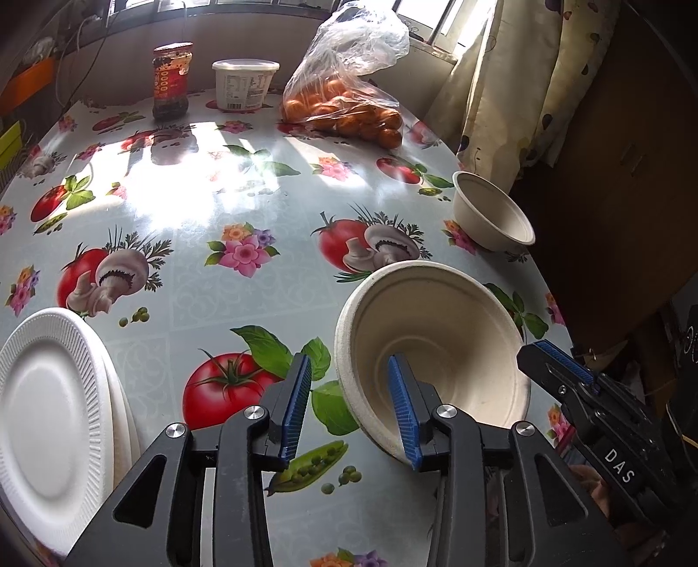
closer to viewer point (164, 426) vs the beige paper bowl at pixel (436, 349): point (164, 426)
camera-to-white tub at pixel (244, 83) distance (centimeters): 31
sensor-to-point (460, 420) distance (centimeters): 7
distance the beige paper bowl at pixel (436, 349) to point (160, 172) (centimeters): 33
point (160, 172) depth (centimeters): 22
lens-to-point (370, 389) distance (centimeters): 16
dist point (164, 426) to the white tub at pixel (244, 83) (centimeters): 46
distance camera to point (450, 138) (centimeters): 63
